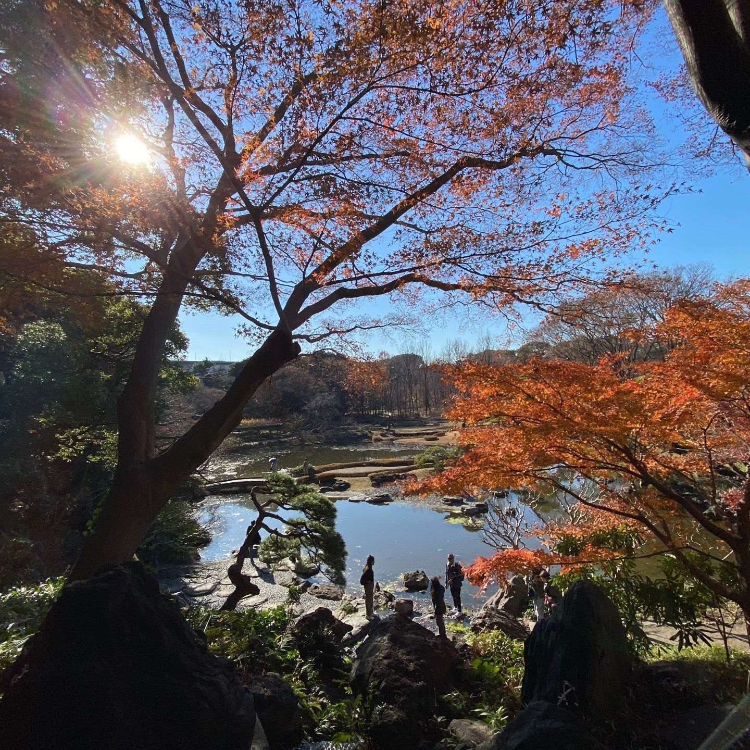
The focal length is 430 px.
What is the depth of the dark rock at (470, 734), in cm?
332.2
